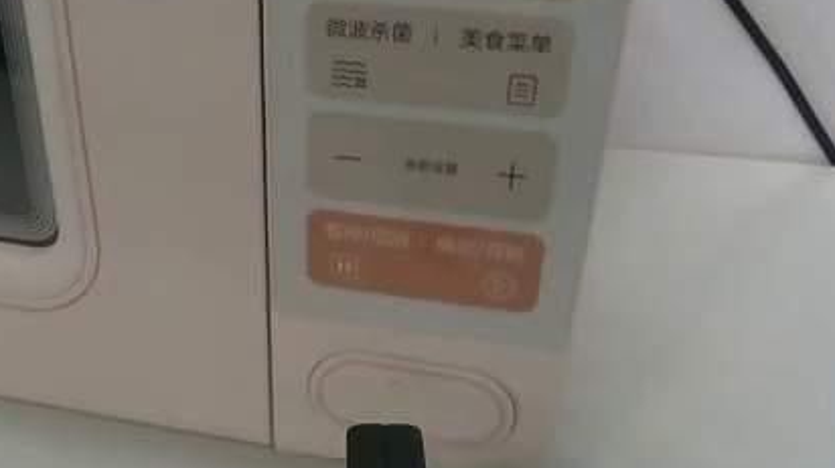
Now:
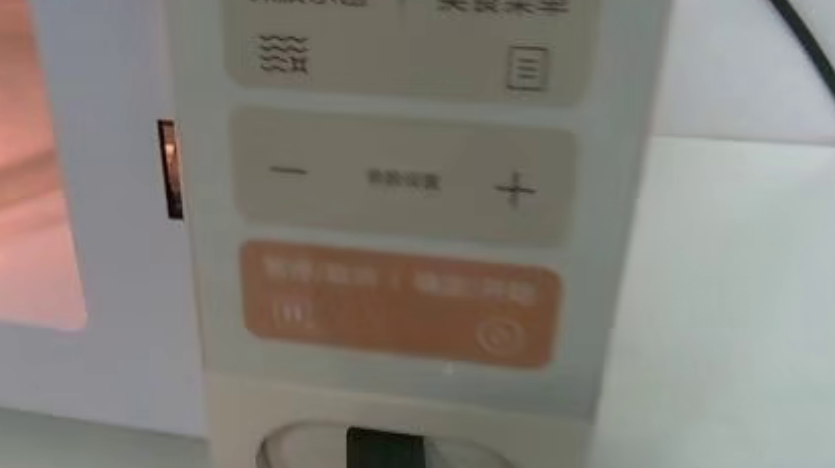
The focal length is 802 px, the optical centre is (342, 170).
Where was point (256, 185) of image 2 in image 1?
[323, 168]
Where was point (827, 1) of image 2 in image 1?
[797, 34]
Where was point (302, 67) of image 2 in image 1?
[363, 84]
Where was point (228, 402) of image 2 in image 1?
[289, 335]
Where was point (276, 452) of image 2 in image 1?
[324, 377]
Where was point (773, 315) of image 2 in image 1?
[732, 301]
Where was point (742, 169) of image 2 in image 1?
[719, 179]
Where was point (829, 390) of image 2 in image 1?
[773, 362]
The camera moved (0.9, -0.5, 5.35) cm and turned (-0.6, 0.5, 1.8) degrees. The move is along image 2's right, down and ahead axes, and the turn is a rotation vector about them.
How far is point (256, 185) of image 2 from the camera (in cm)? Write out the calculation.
Same point in image 1: (323, 168)
Lens distortion: small
Corrected for the turn = (323, 168) rotated by (0.6, -0.5, -1.8) degrees = (316, 160)
Parallax in x = 316 - 256 = 60 px
Pixels from centre = 316 - 342 = -26 px
Depth = (focal length * move right - pixels from centre * move ahead) / parallax = (802 * 0.9 - (-26) * 5.35) / 60 = (721.8 - (-139.1)) / 60 = 860.9 / 60 = 14.3 cm
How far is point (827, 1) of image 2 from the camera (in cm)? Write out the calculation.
Same point in image 1: (797, 34)
Lens distortion: small
Corrected for the turn = (797, 34) rotated by (0.6, -0.5, -1.8) degrees = (784, 12)
Parallax in x = 784 - 827 = -43 px
Pixels from centre = 784 - 342 = 442 px
Depth = (focal length * move right - pixels from centre * move ahead) / parallax = (802 * 0.9 - 442 * 5.35) / (-43) = (721.8 - 2364.7) / (-43) = -1642.9 / (-43) = 38.2 cm
